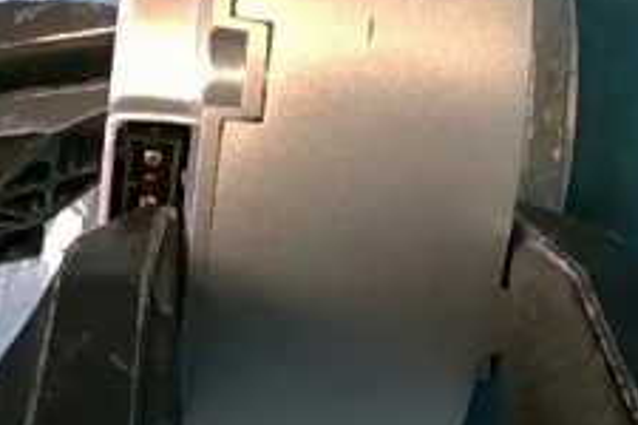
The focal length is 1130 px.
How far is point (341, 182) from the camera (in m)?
0.09
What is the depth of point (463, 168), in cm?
9.1
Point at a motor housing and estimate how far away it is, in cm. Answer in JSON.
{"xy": [344, 120], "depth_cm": 9.1}
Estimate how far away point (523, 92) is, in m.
0.09
